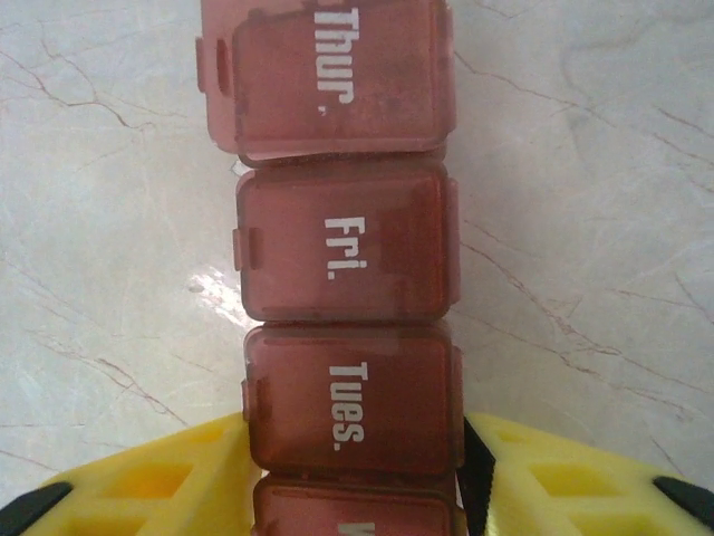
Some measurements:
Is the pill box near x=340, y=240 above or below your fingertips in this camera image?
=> above
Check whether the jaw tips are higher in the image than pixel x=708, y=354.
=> no
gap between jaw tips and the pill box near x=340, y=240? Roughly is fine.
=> 0.04 m
